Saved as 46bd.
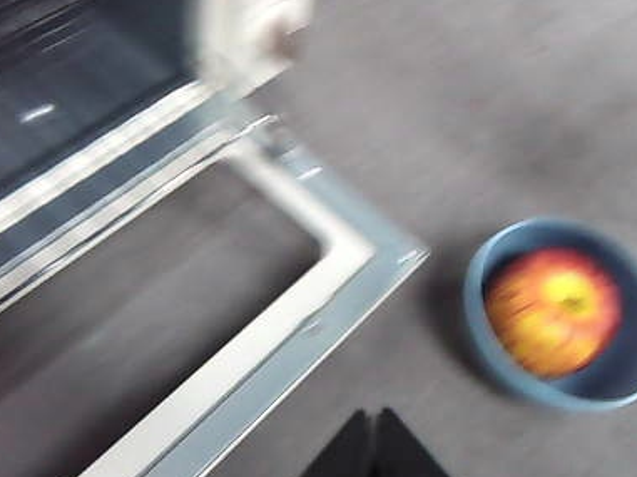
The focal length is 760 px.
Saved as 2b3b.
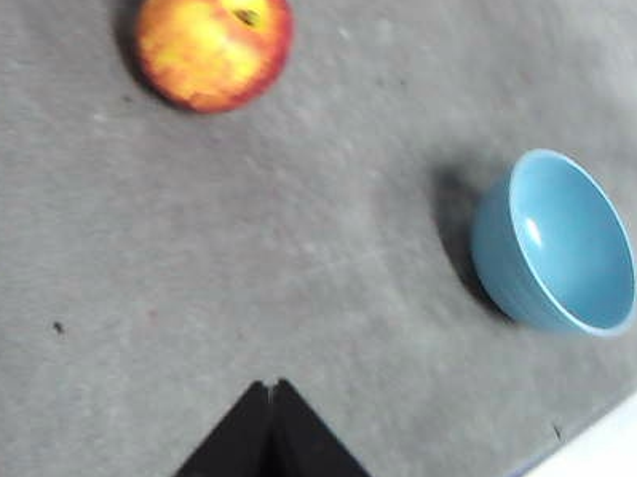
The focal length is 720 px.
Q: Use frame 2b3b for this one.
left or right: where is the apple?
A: left
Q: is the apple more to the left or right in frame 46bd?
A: right
